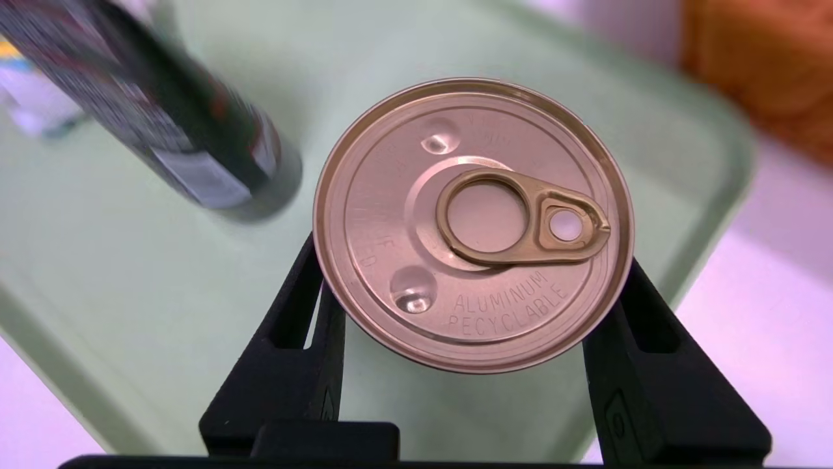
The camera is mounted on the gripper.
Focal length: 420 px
**Question:** If the gripper is at the image centre, which way, left or right, must it move in the image to get away from the tray @ <140, 279>?
**Answer:** right

**Question:** Sorting detections by x descending, would the tray @ <140, 279> come after or before an object sitting exactly at the image centre?
**Answer:** after

